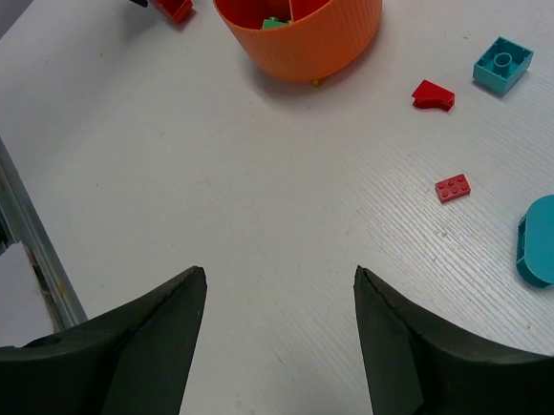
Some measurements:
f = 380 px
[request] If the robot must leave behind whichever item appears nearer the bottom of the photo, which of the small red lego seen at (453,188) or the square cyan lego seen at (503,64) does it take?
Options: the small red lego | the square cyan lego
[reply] the square cyan lego
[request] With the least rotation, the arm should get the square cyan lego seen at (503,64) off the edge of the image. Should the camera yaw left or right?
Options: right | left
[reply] left
